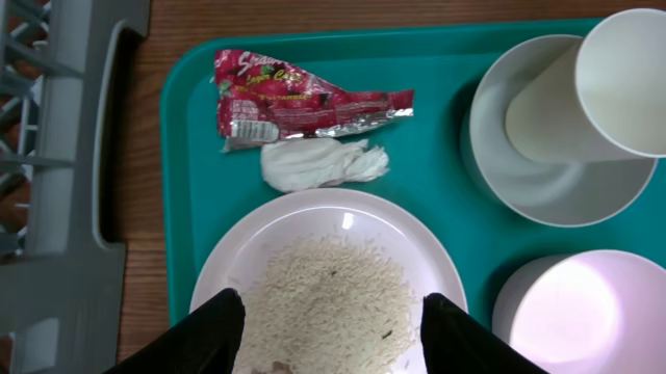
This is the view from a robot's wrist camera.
Query: Point to a flat white plate.
Result: [329, 211]
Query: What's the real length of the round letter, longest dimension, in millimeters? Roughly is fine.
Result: Can't see any round letter
Query: Point to the crinkled red wrapper.
Result: [302, 104]
Query: Give the pixel coordinates of a crumpled white tissue.
Result: [323, 164]
